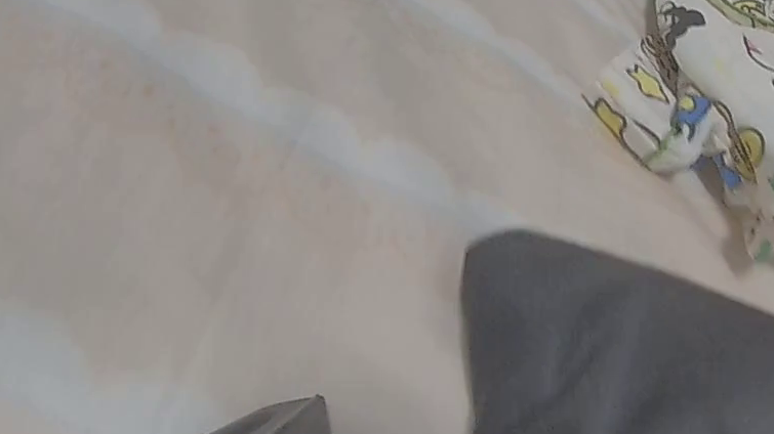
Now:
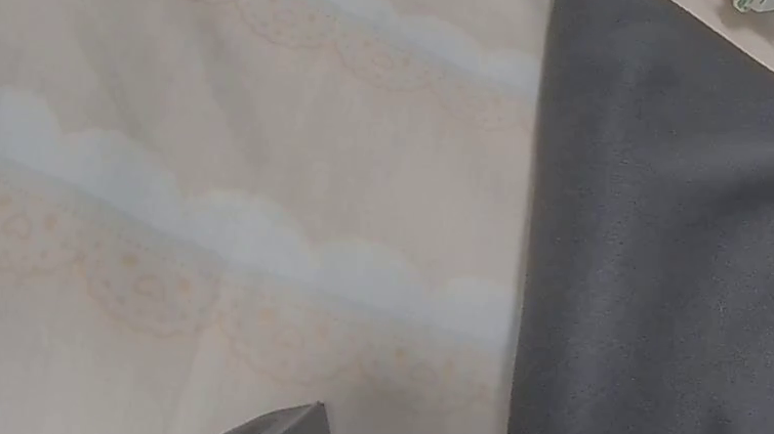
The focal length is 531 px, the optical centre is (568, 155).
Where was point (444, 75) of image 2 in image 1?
out of view
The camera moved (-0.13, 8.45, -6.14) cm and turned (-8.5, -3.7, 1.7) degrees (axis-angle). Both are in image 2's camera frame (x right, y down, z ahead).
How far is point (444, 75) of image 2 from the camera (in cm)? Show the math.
In image 1: out of view, so can't triangulate
Depth ≈ 14.9 cm
